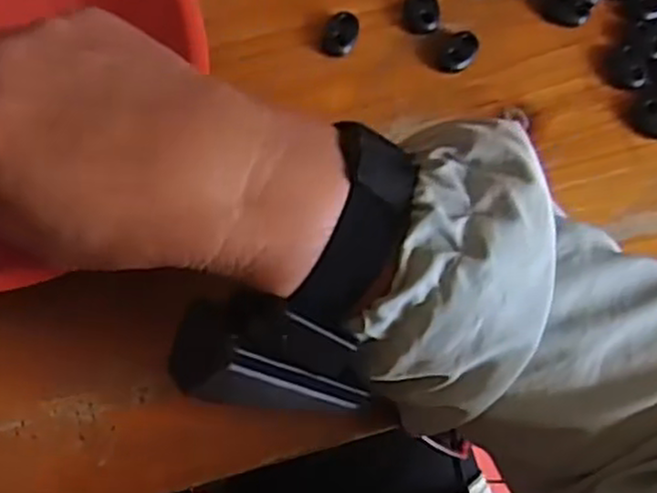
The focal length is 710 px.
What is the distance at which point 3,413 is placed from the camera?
27.2 cm

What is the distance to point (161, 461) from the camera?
0.938 ft

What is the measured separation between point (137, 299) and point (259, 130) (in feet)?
0.351

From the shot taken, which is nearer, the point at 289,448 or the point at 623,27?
the point at 289,448

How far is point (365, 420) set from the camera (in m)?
0.313

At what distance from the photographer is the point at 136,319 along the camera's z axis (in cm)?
29.5

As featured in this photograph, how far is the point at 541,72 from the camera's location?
0.390 metres

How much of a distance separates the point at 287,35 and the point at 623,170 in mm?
172

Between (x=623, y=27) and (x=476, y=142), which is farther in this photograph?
(x=623, y=27)

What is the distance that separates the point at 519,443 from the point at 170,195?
158 millimetres

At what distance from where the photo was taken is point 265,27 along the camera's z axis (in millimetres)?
360

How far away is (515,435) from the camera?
0.273 meters

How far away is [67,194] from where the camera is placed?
20.9 centimetres

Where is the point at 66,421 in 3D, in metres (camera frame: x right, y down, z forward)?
(-0.110, 0.073, 0.277)

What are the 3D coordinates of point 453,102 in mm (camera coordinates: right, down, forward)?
(53, -63, 370)

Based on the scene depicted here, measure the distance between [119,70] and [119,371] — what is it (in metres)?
0.127

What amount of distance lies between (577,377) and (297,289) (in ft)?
0.332

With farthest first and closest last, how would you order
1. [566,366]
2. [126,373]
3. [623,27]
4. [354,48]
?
1. [623,27]
2. [354,48]
3. [126,373]
4. [566,366]

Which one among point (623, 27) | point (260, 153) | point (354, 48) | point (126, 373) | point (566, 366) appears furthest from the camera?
point (623, 27)

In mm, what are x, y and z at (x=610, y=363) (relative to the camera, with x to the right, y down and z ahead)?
(91, 42, 262)

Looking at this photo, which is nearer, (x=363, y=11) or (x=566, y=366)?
(x=566, y=366)

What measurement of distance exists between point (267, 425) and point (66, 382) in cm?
9.0

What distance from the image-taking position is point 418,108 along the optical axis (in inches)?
14.35
